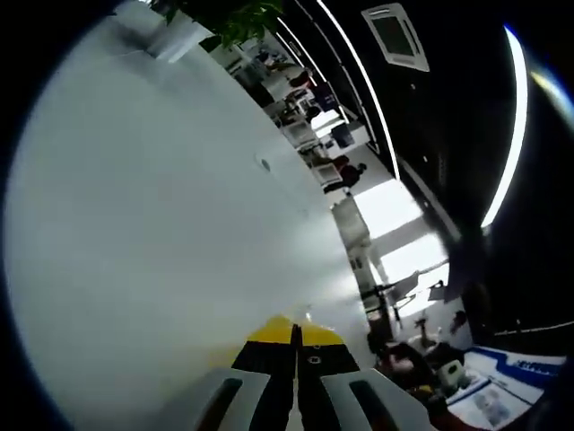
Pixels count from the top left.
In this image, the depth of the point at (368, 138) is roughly 5.7 meters.
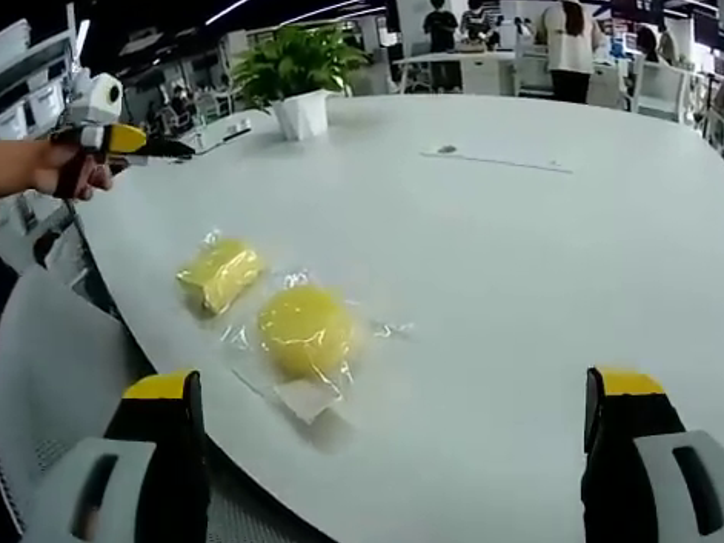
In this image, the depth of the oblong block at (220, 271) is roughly 0.3 meters.
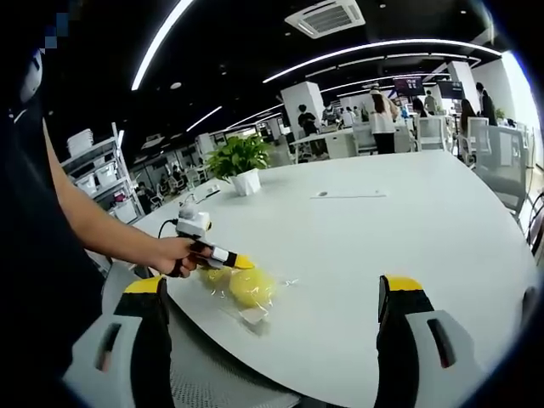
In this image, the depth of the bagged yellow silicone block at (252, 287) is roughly 0.3 meters.
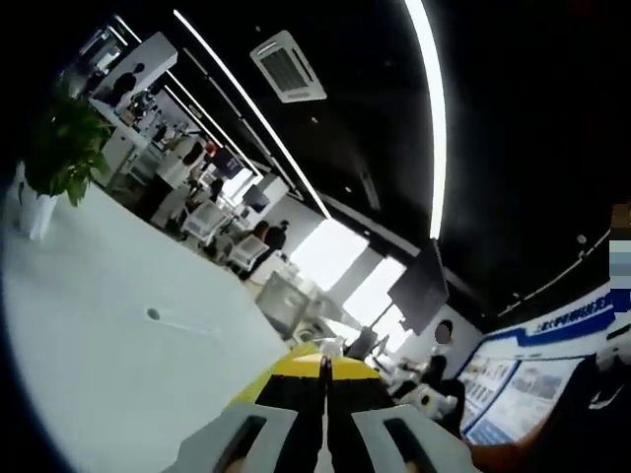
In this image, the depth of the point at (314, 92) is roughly 1.7 meters.
